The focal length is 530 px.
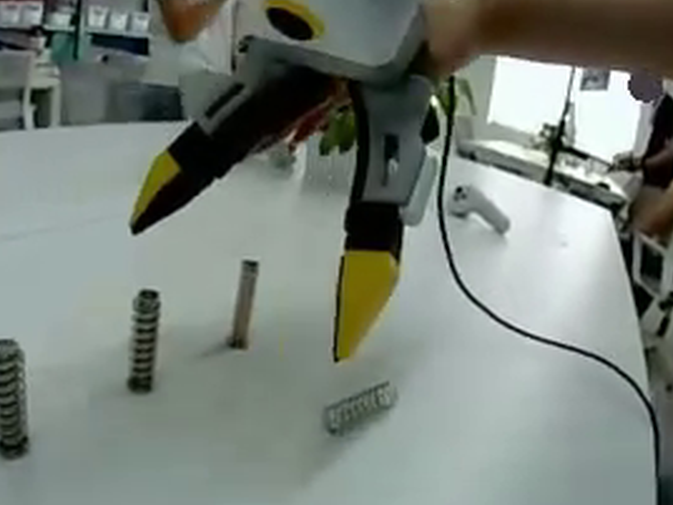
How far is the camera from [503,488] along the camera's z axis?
0.869 feet

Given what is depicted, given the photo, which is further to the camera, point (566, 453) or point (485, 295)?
point (485, 295)

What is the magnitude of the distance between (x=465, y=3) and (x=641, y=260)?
106.92 inches

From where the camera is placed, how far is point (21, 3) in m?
4.574

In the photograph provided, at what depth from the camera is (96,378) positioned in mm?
271

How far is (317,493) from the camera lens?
23.2 centimetres

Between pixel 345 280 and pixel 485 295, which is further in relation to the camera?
pixel 485 295

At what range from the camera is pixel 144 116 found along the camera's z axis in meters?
1.640

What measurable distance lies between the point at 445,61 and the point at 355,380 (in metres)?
0.201

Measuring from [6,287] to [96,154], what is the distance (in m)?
0.574

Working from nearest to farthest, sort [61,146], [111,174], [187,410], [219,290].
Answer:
[187,410] < [219,290] < [111,174] < [61,146]

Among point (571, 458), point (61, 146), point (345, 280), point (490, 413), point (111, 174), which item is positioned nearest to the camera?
point (345, 280)

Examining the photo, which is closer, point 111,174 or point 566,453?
point 566,453

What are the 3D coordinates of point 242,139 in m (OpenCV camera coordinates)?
(-0.047, -0.059, 0.268)

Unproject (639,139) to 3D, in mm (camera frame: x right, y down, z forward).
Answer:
(3020, -1115, 4498)

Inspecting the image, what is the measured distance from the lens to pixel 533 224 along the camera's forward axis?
3.386 feet

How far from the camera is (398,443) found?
28.4 cm

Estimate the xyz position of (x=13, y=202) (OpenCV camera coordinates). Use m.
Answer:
(-0.369, -0.066, 0.532)

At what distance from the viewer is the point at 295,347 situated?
36.2 cm

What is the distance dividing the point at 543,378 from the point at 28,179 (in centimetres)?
66.0

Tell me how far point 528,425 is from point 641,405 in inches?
6.08

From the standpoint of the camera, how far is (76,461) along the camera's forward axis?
0.681ft

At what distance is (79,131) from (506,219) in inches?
35.87
